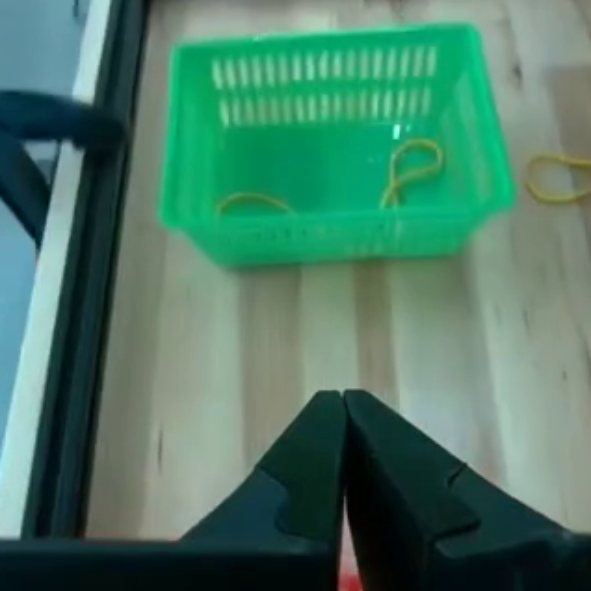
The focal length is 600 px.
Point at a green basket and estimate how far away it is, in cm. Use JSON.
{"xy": [298, 106], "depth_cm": 32.7}
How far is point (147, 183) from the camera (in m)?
0.325
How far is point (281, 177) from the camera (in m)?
0.320
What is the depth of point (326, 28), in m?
0.362
